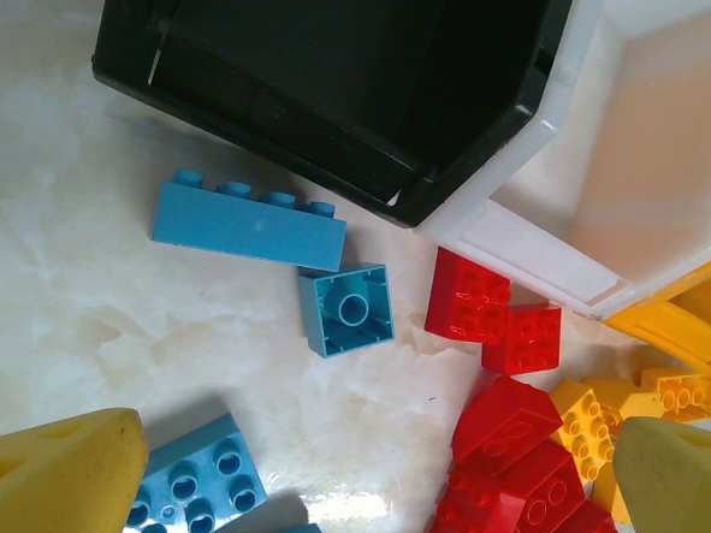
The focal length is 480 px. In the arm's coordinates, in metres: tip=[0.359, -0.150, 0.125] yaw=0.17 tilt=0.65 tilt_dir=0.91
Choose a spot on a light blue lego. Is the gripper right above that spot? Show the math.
Light blue lego: at (220, 220)
Going straight down, the gripper lands at: (244, 339)
Gap right in the picture ≈ -0.016 m
Gap up in the picture ≈ 0.045 m
Picture right, in the arm's axes = (cos(yaw), sin(yaw)) = (cos(0.17), sin(0.17)) = (0.986, 0.169)
Picture up, in the arm's axes = (-sin(yaw), cos(yaw)) = (-0.169, 0.986)
Move = gap right · picture right + gap up · picture up = -0.016 · (0.986, 0.169) + 0.045 · (-0.169, 0.986) = (-0.023, 0.042) m
Target = tip + move = (0.359, -0.150) + (-0.023, 0.042) = (0.336, -0.108) m
Distance to move = √((-0.023)² + 0.042²) = 0.048 m
Lined up (within 0.02 m)? 0.048 ≥ 0.02, so no
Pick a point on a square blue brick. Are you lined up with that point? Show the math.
Square blue brick: at (201, 483)
Going straight down, the gripper lands at: (244, 339)
Gap right in the picture ≈ -0.020 m
Gap up in the picture ≈ -0.047 m
Picture right, in the arm's axes = (cos(yaw), sin(yaw)) = (cos(0.17), sin(0.17)) = (0.986, 0.169)
Picture up, in the arm's axes = (-sin(yaw), cos(yaw)) = (-0.169, 0.986)
Move = gap right · picture right + gap up · picture up = -0.020 · (0.986, 0.169) + (-0.047) · (-0.169, 0.986) = (-0.012, -0.050) m
Target = tip + move = (0.359, -0.150) + (-0.012, -0.050) = (0.347, -0.200) m
Distance to move = √((-0.012)² + (-0.050)²) = 0.051 m
Lined up (within 0.02 m)? 0.051 ≥ 0.02, so no
